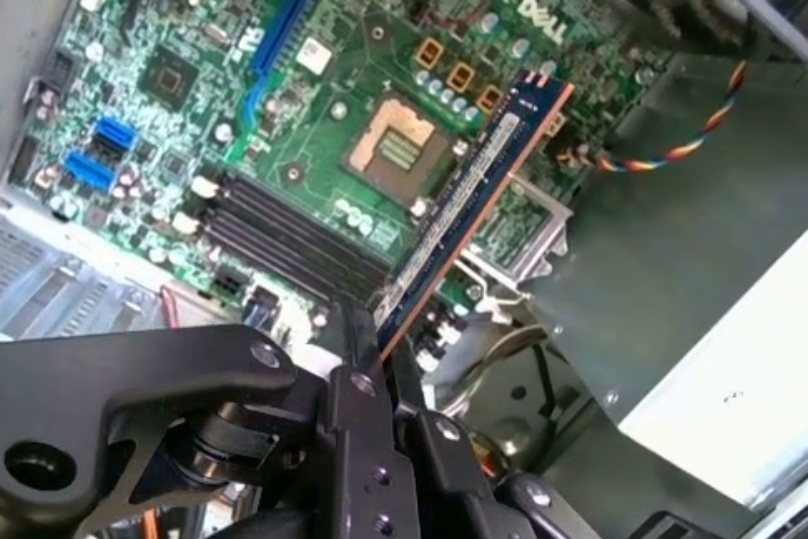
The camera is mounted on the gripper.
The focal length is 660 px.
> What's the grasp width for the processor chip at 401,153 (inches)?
About 1.7in
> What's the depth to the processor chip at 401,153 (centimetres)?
About 32.8cm
